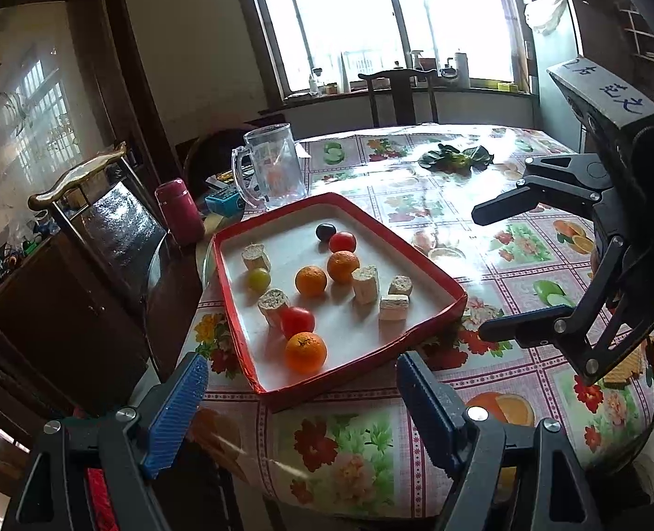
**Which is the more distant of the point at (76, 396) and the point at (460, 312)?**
The point at (76, 396).

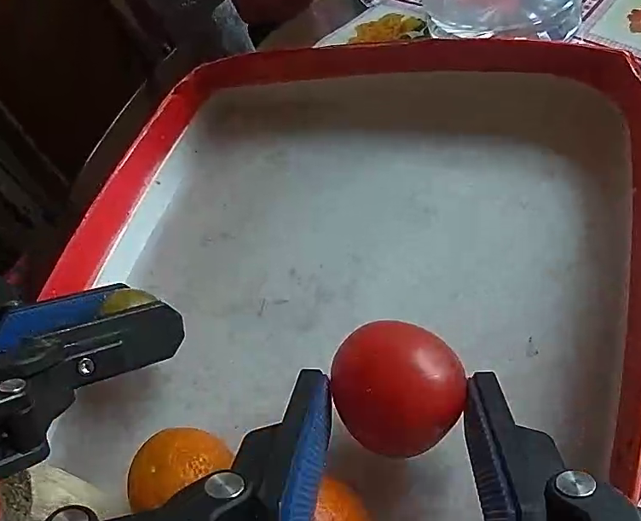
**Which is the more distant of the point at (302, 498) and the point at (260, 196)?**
The point at (260, 196).

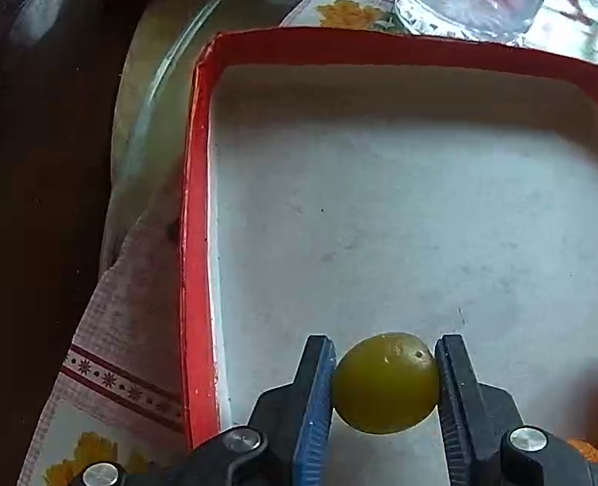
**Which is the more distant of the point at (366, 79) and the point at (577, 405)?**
The point at (366, 79).

